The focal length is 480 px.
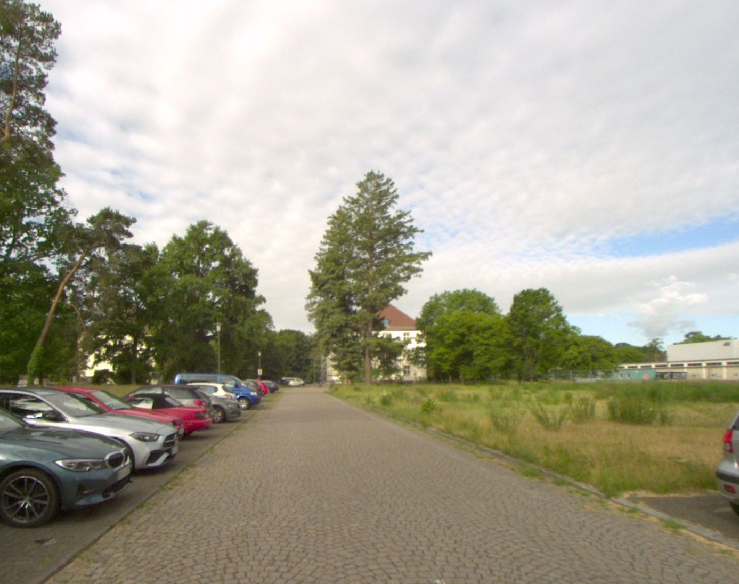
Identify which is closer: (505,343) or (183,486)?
(183,486)

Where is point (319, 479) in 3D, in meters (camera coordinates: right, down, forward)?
(-0.79, 2.92, 7.24)

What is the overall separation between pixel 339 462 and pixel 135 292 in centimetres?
5945

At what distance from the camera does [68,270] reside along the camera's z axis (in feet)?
151

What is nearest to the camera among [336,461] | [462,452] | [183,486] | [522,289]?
[183,486]

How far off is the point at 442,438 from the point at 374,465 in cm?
499

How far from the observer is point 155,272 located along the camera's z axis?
60397mm

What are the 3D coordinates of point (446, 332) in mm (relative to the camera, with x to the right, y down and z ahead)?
(11182, 6424, 76813)

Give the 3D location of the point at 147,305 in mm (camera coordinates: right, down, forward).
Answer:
(-29849, 1593, 62021)

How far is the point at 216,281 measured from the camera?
257 feet

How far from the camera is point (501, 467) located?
8.93 metres

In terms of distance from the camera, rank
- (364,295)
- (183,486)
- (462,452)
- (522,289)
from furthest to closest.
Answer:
(364,295) → (522,289) → (462,452) → (183,486)

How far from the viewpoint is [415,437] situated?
12863 millimetres

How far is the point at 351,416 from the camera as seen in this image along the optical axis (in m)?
19.0

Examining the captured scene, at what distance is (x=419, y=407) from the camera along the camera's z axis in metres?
19.3

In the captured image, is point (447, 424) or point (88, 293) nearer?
point (447, 424)

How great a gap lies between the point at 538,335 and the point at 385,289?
19828 millimetres

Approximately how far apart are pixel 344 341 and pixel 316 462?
195ft

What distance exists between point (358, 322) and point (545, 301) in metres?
27.5

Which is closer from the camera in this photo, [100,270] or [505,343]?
[100,270]

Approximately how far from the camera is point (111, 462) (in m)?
5.29

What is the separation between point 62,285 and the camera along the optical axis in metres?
45.5

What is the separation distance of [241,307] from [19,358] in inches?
1442
